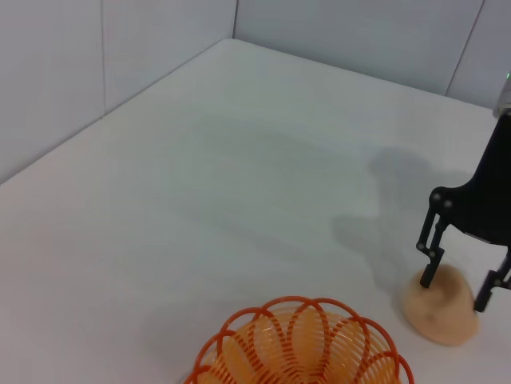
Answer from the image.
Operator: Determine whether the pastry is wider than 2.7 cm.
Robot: yes
